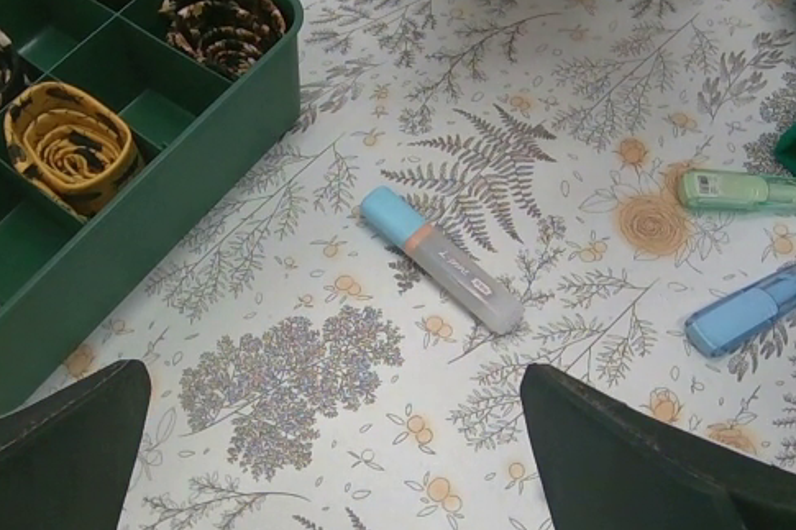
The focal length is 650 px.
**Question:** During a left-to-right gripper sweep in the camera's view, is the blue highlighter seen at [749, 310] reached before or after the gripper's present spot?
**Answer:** After.

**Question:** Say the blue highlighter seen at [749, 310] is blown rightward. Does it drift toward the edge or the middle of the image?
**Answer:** The edge.

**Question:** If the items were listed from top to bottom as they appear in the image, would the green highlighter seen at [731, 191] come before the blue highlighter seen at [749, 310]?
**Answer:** Yes.

